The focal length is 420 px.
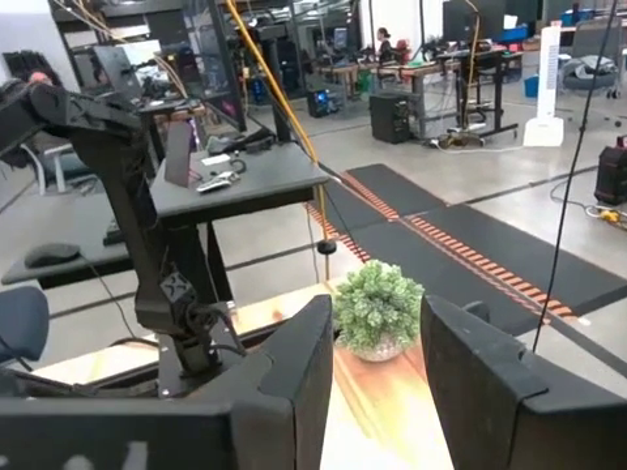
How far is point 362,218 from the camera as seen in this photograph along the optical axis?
3.154m

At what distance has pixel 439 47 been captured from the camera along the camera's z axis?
459.1 cm

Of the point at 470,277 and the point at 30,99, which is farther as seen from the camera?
the point at 470,277

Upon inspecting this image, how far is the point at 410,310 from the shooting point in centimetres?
57.8

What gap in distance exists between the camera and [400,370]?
0.616m

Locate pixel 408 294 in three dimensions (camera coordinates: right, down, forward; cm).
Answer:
(13.4, 8.4, 58.7)

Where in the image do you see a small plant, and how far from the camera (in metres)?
(374,310), 0.570 metres

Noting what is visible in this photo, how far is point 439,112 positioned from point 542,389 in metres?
5.241

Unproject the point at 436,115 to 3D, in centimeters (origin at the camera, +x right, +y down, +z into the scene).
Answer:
(144.6, -139.5, 483.3)

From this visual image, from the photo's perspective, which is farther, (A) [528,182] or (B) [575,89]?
(B) [575,89]

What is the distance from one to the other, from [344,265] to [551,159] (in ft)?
8.115

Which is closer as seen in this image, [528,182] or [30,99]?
[30,99]

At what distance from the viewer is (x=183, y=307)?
2.000 feet

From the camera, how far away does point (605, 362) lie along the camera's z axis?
1.570m

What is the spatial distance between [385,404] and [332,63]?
5.522m

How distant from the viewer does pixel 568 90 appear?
14.908ft

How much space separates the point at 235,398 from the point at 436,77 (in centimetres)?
546.9

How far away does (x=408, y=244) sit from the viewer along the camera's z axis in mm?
2685
